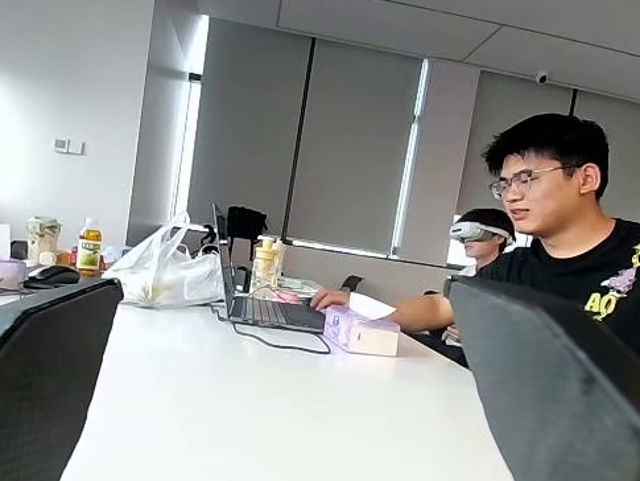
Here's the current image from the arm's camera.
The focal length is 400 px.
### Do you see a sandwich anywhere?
No.

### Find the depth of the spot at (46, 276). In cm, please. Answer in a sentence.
Its depth is about 79.1 cm.

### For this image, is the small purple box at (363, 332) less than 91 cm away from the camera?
Yes.

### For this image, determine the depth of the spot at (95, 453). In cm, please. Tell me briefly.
About 26.2 cm.

